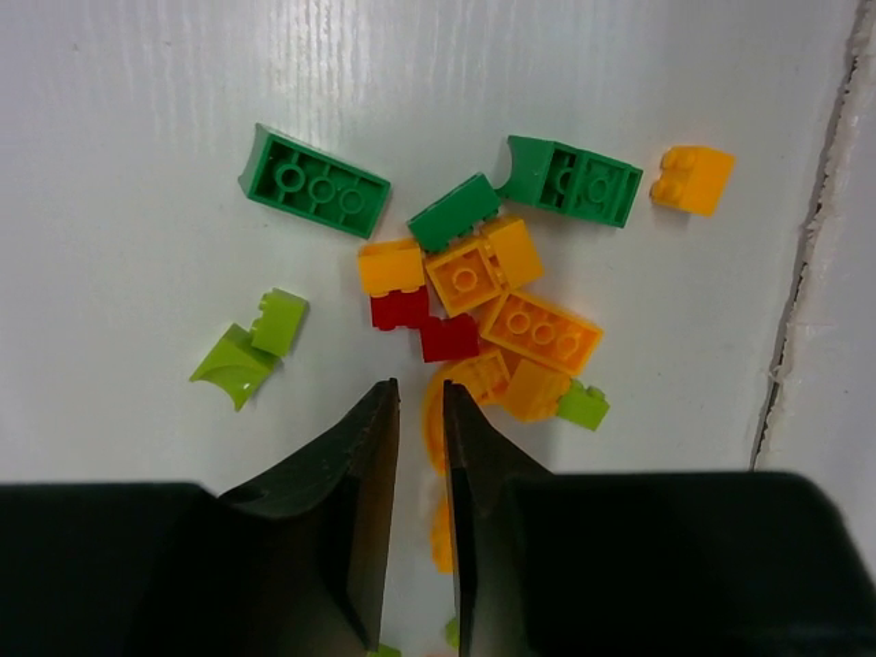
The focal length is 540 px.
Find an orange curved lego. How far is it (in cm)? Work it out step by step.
Pixel: (440, 555)
Endpoints: (438, 504), (443, 573)
Span in the image = √((443 − 438)² + (573 − 504)²) = 69 px
True span ≈ 2.3 cm
Depth = focal length × true span ÷ span in the image = 540 × 2.3 ÷ 69 = 18.0 cm
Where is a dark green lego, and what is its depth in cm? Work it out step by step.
Pixel: (288, 177)
Endpoints: (298, 214), (324, 155)
Span in the image = √((324 − 298)² + (214 − 155)²) = 64 px
True span ≈ 1.5 cm
Depth = focal length × true span ÷ span in the image = 540 × 1.5 ÷ 64 = 12.7 cm
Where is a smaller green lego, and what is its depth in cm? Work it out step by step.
Pixel: (585, 407)
Endpoints: (576, 424), (592, 386)
Span in the image = √((592 − 576)² + (424 − 386)²) = 41 px
True span ≈ 1.3 cm
Depth = focal length × true span ÷ span in the image = 540 × 1.3 ÷ 41 = 17.1 cm
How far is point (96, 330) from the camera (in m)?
0.146
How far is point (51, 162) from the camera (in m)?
0.132
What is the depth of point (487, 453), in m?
0.093
